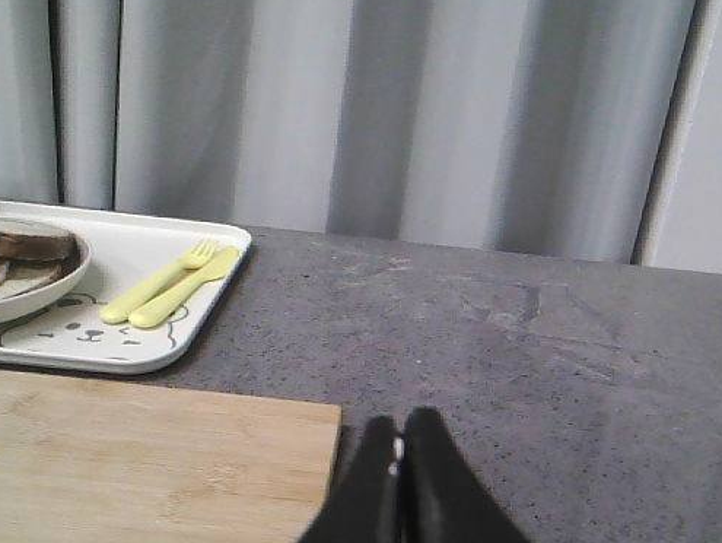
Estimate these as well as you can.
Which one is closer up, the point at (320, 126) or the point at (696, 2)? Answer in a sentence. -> The point at (696, 2) sits closer.
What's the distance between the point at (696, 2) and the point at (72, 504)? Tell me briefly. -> Looks like 648 mm.
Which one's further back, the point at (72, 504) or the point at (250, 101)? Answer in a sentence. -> The point at (250, 101) is further.
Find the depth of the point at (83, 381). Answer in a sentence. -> The camera is 433 mm from the point at (83, 381).
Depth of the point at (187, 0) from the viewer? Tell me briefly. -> Around 722 mm.
